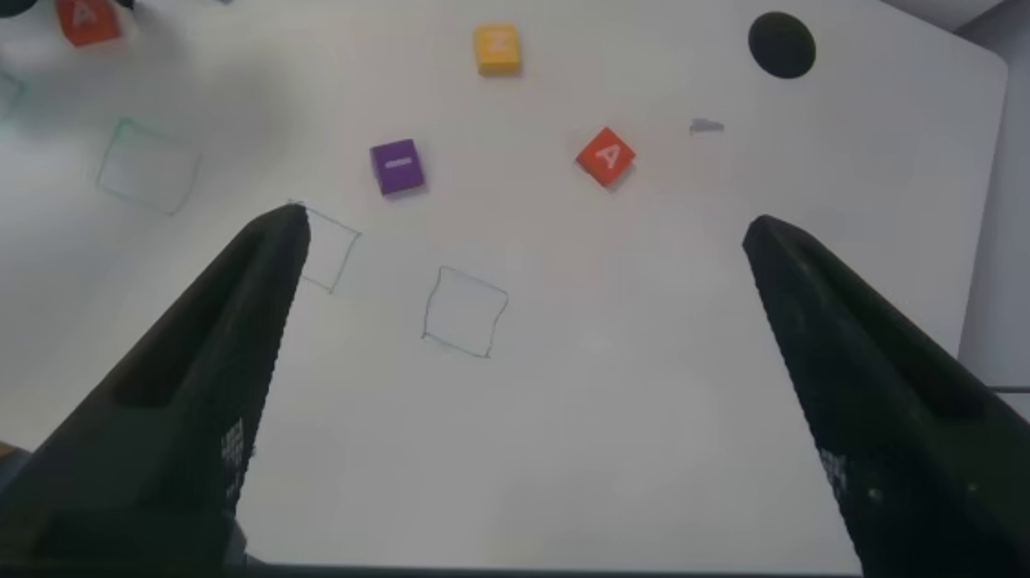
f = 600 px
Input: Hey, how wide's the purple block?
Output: 1.2 inches.
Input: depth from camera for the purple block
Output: 15.7 inches.
